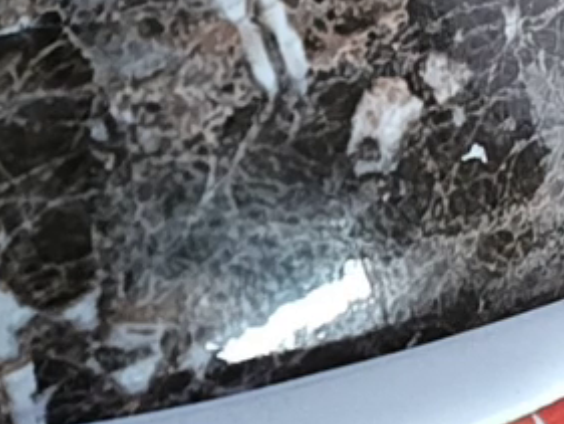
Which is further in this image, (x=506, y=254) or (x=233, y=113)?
(x=506, y=254)

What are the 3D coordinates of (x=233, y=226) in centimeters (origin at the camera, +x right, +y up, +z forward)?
(-0.7, -0.2, 10.2)

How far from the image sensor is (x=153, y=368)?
3.95 inches

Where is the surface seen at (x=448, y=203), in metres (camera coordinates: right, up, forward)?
(0.030, 0.001, 0.122)

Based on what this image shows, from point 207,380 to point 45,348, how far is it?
27 mm

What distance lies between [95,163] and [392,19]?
0.174 feet

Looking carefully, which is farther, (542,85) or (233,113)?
(542,85)

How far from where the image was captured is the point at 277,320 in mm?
109

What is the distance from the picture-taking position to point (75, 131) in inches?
3.44

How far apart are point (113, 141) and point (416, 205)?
0.05 metres

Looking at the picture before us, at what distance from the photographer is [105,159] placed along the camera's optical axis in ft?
0.30

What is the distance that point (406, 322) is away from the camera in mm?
123

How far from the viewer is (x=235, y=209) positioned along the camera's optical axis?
101 mm

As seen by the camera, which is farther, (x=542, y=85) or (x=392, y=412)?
(x=542, y=85)

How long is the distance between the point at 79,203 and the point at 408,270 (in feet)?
0.19

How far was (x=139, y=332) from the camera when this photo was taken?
0.322 ft

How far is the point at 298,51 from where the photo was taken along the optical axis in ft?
0.33

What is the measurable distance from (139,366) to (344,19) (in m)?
0.06

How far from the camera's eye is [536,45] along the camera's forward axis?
0.13 m

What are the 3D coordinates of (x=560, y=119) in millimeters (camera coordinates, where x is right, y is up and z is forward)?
(58, 18, 133)

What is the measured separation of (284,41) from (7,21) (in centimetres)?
4.0
